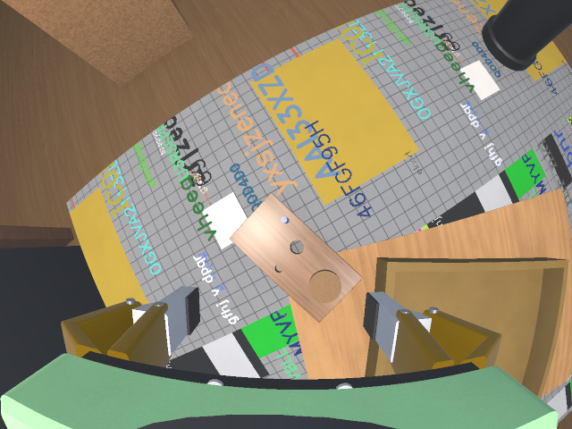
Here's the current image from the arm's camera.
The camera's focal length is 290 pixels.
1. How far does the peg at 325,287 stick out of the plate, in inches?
0.4
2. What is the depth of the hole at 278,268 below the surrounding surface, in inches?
0.4
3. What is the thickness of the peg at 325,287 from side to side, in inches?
1.3
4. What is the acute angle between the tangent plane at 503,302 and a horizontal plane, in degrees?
0
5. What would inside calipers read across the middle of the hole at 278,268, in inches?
0.3
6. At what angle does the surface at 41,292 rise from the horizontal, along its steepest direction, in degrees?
90
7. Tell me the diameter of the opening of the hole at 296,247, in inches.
0.6
